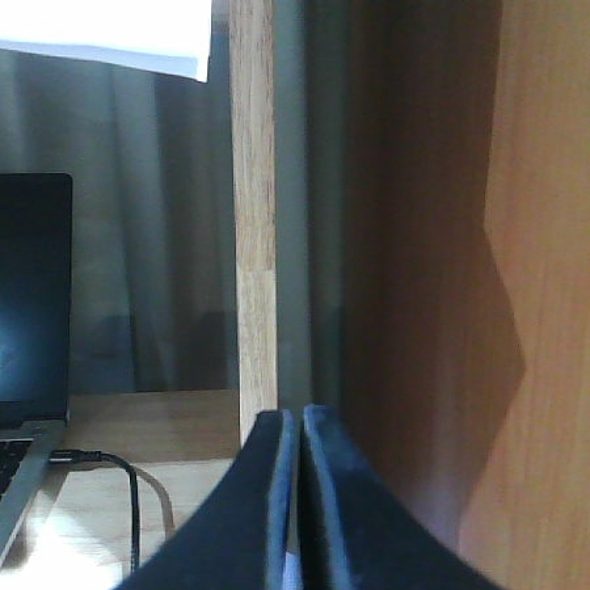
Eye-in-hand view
fingers to the paper at (70,28) forward along the tool axis:
4 inches
up/down move to align with the paper at (70,28) (tool frame):
3 inches up
the paper at (70,28) L/R of the gripper:
Left
